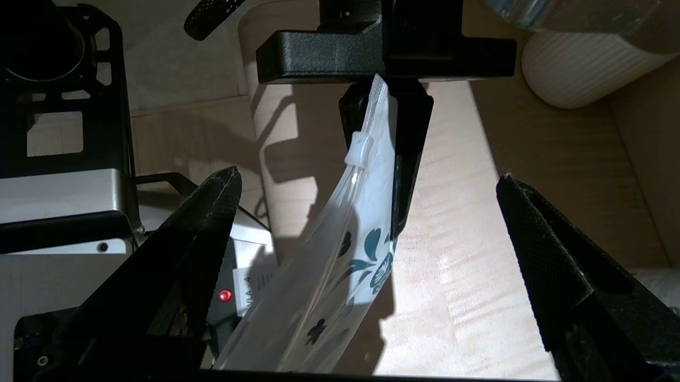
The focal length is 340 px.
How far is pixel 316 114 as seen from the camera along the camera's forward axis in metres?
0.32

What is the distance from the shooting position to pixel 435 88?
1.098 feet

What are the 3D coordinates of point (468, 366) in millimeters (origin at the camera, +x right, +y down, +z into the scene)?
(105, 143, 282)

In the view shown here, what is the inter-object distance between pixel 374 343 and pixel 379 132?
0.20 metres

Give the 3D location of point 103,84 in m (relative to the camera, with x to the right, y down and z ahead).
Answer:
(-0.311, -0.143, 0.442)

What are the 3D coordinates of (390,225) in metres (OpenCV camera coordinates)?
(0.023, 0.015, 0.164)

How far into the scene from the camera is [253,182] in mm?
1090

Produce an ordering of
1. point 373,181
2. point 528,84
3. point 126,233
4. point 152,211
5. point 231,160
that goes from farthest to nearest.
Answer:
1. point 231,160
2. point 152,211
3. point 126,233
4. point 528,84
5. point 373,181

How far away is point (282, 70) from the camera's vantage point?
0.13 metres

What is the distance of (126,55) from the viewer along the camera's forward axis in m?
1.16

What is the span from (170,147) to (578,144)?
109.1cm

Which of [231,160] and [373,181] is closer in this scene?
[373,181]

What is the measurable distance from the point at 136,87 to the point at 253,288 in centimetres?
83.4

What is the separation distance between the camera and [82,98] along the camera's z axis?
1.416 ft

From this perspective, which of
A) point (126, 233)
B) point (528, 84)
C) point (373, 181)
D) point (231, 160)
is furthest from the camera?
point (231, 160)

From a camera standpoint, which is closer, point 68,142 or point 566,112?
point 566,112

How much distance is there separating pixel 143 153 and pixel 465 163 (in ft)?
3.51

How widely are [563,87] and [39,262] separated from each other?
1.496 feet

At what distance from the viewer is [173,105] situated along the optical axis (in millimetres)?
1129

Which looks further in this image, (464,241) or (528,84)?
(528,84)

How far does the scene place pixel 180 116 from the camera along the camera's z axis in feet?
3.68

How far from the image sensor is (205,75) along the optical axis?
1.17 meters
